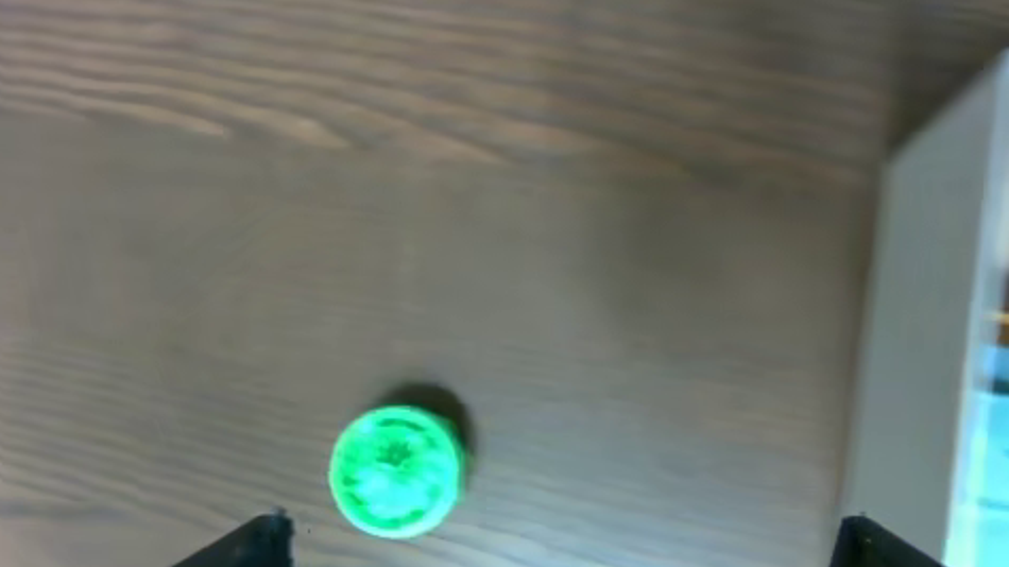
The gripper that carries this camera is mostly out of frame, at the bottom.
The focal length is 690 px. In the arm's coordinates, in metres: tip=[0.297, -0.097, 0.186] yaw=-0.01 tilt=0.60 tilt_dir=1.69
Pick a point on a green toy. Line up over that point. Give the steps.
Green toy: pixel (398, 461)
Where the gripper would land: (588, 458)
Offset right in the picture: about -0.076 m
Offset up in the picture: about -0.002 m
Picture right, in the arm's axes = (cos(yaw), sin(yaw)) = (cos(-0.01), sin(-0.01)) = (1.000, -0.010)
Picture up, in the arm's axes = (-sin(yaw), cos(yaw)) = (0.010, 1.000)
Move = offset right * picture right + offset up * picture up = -0.076 * (1.000, -0.010) + (-0.002) * (0.010, 1.000) = (-0.076, -0.001) m
New position = tip + move = (0.297, -0.097) + (-0.076, -0.001) = (0.221, -0.098) m
Distance to move = sqrt((-0.076)^2 + (-0.001)^2) = 0.076 m
Lined up before moving (within 0.02 m)? 0.076 >= 0.02, so no
